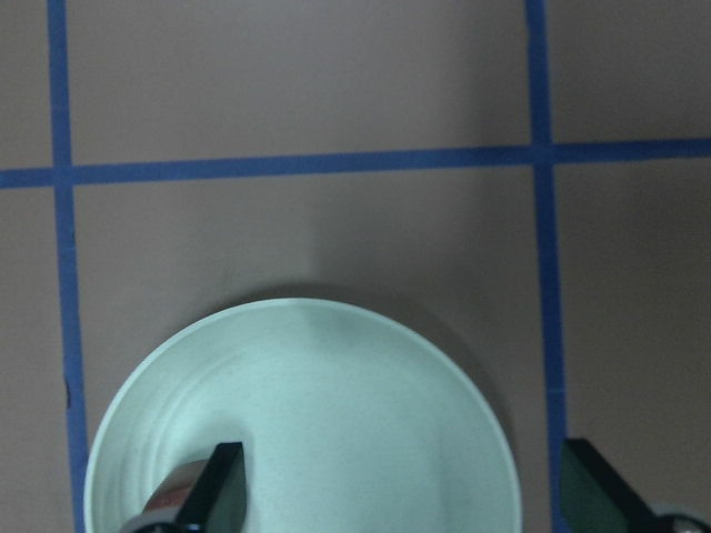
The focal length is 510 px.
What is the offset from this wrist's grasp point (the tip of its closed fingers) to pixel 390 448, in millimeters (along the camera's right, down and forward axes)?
(3, 32, 94)

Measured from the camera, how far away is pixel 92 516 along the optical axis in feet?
0.779

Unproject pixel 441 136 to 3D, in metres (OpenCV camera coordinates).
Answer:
(0.040, -0.064, 0.253)

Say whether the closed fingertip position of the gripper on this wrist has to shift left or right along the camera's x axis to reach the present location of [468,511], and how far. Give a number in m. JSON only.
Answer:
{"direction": "right", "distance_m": 0.040}

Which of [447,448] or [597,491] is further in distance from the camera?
[447,448]

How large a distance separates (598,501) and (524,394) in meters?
0.135

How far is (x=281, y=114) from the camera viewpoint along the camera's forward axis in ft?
0.839

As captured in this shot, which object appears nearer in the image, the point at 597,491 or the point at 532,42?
the point at 597,491

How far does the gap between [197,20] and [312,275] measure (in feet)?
0.460

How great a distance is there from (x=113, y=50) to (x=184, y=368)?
0.163m

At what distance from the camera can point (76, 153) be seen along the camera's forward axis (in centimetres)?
26.0

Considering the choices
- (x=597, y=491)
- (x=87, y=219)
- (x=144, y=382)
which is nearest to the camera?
(x=597, y=491)

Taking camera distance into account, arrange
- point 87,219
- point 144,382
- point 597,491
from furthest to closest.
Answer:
1. point 87,219
2. point 144,382
3. point 597,491

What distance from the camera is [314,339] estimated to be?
0.250 metres

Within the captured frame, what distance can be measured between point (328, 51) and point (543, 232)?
139mm

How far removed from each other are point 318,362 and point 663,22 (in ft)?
0.778

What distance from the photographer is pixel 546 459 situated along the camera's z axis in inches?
10.02

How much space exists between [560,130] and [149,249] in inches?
8.37

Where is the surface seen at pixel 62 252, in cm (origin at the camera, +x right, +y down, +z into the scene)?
(-15.1, -0.7, 26.1)

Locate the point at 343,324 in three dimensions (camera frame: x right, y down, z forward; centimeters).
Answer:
(-0.8, 2.8, 24.0)

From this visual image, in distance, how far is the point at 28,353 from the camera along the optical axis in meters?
0.262

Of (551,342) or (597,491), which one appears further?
(551,342)

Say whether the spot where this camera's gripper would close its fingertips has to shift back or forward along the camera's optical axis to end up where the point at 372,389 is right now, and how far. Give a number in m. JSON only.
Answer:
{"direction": "forward", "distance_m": 0.093}

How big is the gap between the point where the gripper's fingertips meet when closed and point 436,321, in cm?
10.3

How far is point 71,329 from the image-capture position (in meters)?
0.262

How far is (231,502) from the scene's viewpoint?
0.132m

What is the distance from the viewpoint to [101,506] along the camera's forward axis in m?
0.241
